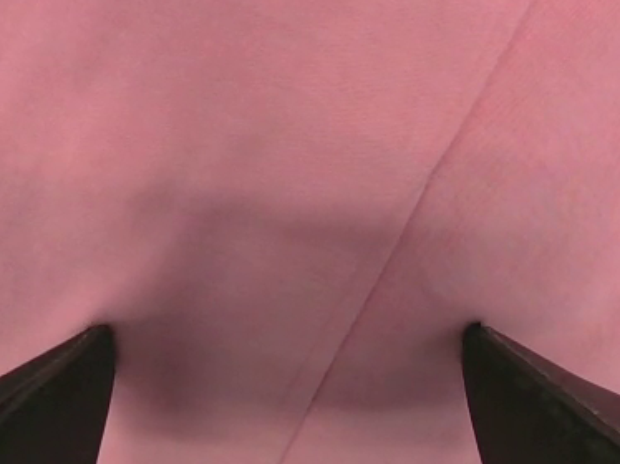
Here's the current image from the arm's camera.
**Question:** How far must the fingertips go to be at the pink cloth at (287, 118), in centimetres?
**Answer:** roughly 5.1 cm

